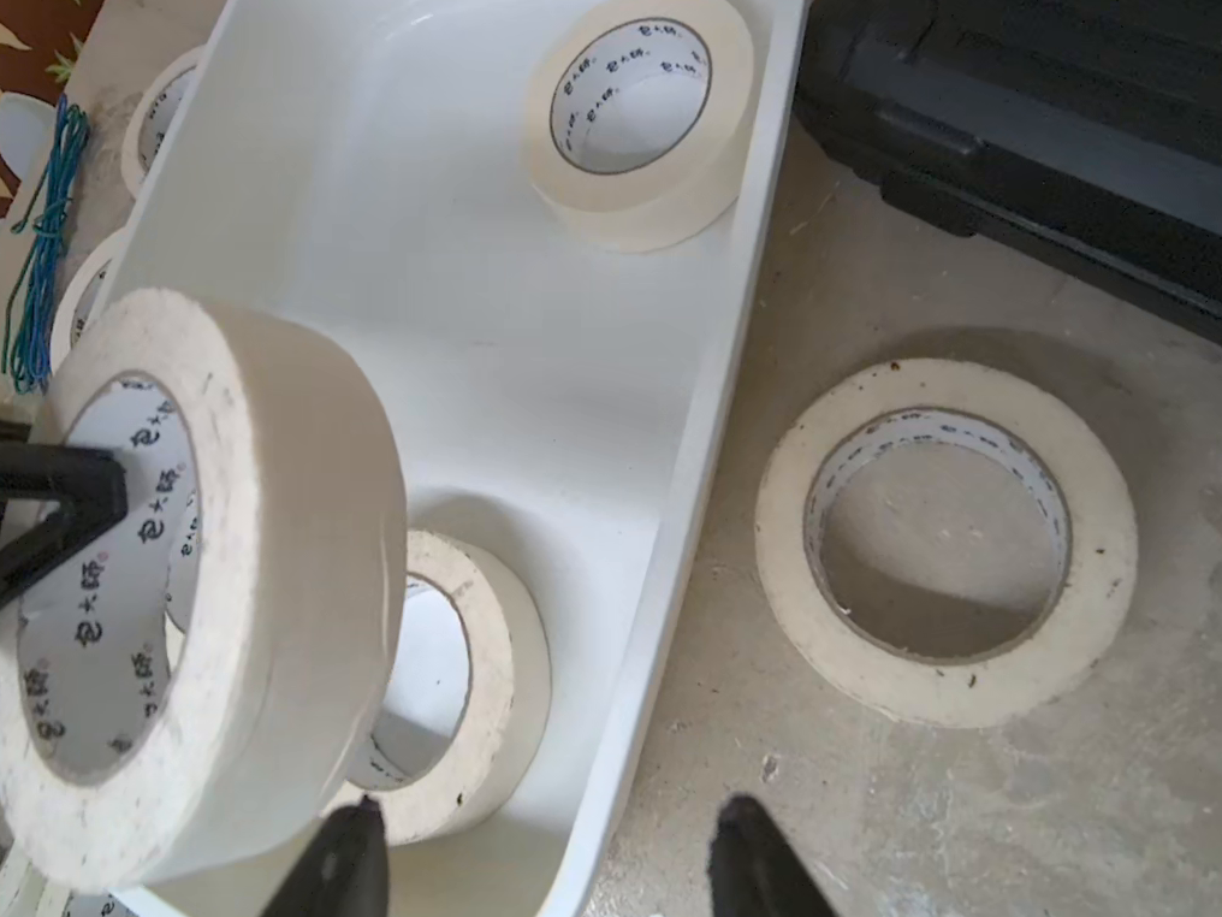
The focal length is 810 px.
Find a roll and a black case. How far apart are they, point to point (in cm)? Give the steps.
Roll: pixel (955, 403), depth ~ 28.1 cm
Black case: pixel (1196, 42), depth ~ 24.5 cm
Offset across the image ~ 11.7 cm
Depth offset = 28.1 - 24.5 = 3.6 cm
Total distance = sqrt(offset across the image**2 + depth offset**2) = sqrt(11.7**2 + 3.6**2) = 12.2 cm
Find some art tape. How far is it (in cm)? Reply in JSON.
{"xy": [161, 774], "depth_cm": 14.7}
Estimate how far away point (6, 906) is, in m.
0.40
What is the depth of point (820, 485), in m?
0.30
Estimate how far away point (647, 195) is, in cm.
35.6
